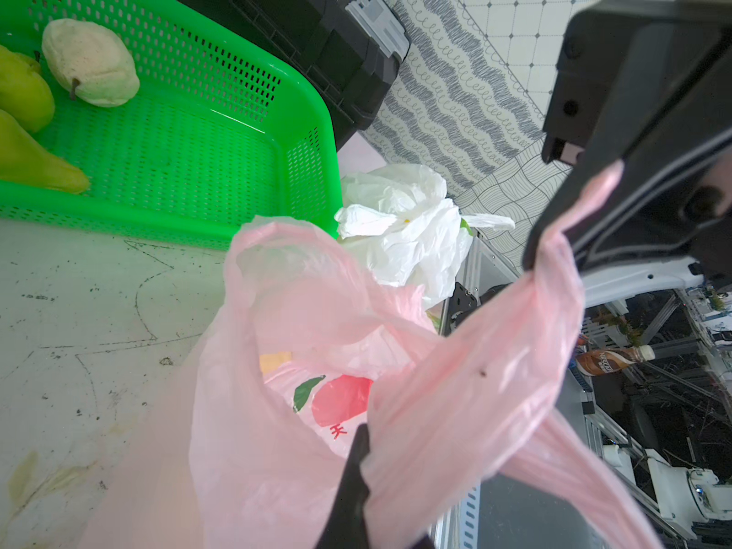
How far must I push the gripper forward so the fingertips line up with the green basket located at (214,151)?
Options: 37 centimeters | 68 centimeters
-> 37 centimeters
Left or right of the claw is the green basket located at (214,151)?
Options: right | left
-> left
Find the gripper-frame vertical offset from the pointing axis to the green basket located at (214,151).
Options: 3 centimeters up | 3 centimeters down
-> 3 centimeters up
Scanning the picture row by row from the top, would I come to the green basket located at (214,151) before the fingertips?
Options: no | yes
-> yes
